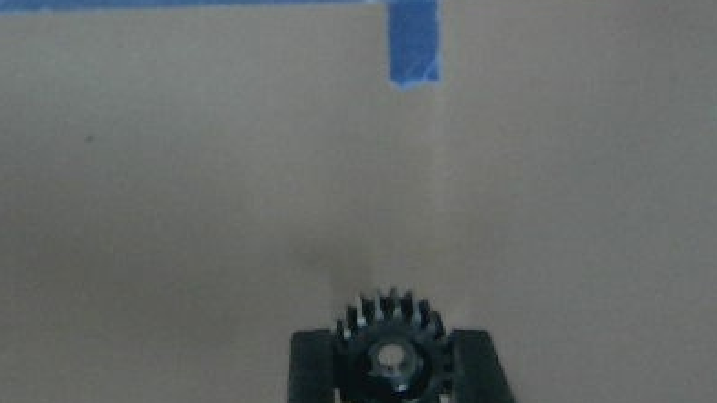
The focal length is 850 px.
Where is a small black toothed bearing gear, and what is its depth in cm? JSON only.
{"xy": [394, 343], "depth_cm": 15.1}
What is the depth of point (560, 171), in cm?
17.6
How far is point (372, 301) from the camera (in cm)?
15.5
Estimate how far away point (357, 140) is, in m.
0.176
